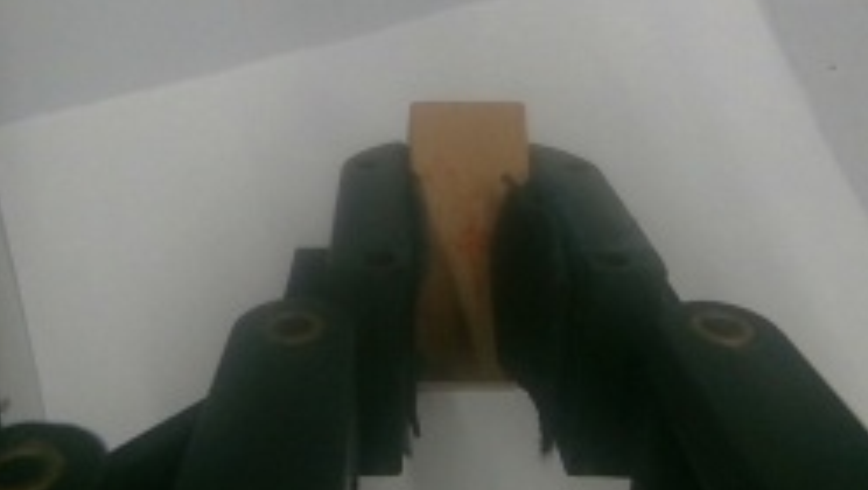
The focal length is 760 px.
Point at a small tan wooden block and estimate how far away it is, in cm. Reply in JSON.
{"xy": [467, 134], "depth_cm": 10.4}
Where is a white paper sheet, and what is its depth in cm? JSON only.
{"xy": [162, 183], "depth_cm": 13.4}
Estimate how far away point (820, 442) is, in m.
0.058
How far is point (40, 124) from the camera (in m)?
0.136
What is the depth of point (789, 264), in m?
0.138
